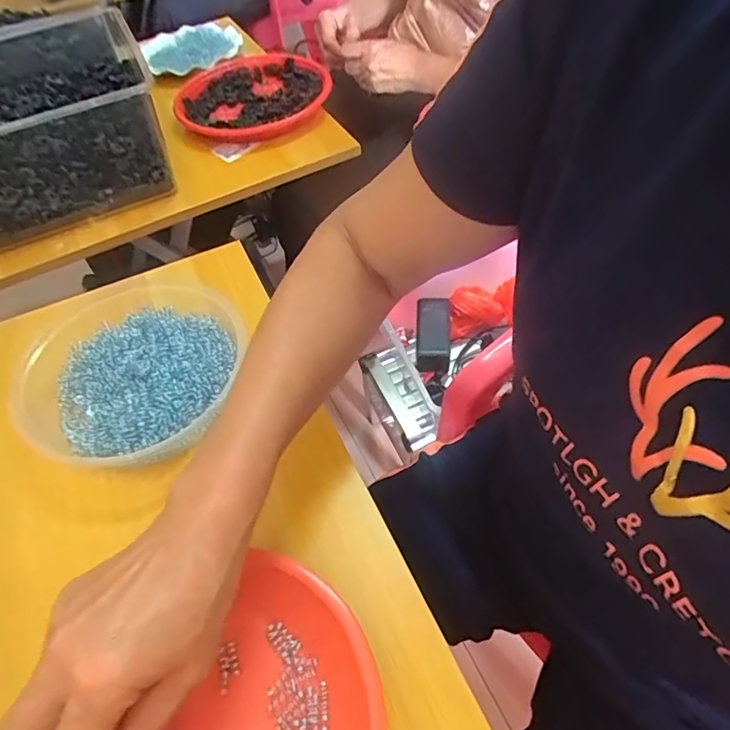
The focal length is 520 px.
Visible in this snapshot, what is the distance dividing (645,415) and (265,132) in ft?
2.16

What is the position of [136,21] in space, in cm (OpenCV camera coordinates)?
(-64.5, -96.9, 146.3)

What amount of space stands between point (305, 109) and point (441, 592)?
0.66 meters

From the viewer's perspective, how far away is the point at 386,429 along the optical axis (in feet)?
3.41

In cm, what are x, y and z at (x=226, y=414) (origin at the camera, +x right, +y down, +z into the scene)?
(-8.1, 2.9, 30.4)

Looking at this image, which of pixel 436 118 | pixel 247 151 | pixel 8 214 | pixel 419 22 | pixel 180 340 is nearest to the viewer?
pixel 436 118

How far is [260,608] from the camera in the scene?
331 mm

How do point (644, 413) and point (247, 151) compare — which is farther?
point (247, 151)

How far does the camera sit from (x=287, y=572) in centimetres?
33.7

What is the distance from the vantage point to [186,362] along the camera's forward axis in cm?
44.0

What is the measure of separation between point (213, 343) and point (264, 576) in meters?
0.21

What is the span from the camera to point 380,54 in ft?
2.52

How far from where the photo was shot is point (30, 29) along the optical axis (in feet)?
2.57

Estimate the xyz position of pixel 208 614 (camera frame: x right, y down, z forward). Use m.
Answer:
(-0.075, 0.120, 0.250)

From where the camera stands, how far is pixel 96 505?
15.28 inches

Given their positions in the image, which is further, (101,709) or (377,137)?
(377,137)

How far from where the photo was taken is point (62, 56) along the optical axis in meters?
0.80

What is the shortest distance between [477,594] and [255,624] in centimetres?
23.2

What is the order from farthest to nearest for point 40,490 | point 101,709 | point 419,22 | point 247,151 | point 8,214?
point 419,22
point 247,151
point 8,214
point 40,490
point 101,709

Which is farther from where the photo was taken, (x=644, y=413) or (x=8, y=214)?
(x=8, y=214)

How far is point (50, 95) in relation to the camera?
29.73 inches

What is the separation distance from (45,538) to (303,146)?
0.61 m

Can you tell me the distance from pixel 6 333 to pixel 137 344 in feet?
0.51
